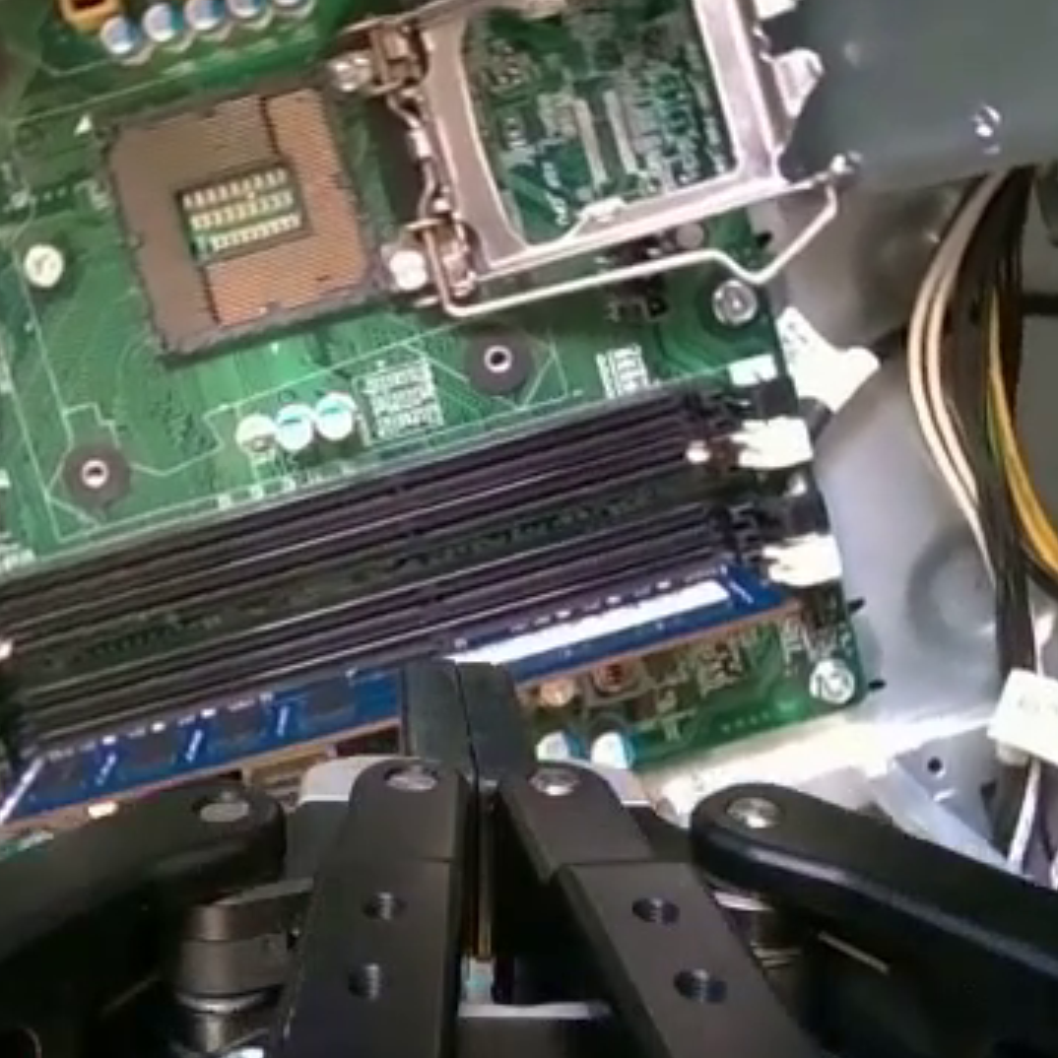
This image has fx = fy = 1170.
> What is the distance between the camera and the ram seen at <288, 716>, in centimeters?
19.3 cm
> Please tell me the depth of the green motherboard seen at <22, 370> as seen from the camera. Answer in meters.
0.207 m
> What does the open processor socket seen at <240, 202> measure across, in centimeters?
3.9 cm
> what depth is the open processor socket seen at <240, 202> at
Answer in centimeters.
20.5 cm
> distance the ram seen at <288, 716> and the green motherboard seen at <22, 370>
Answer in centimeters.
7.6 cm
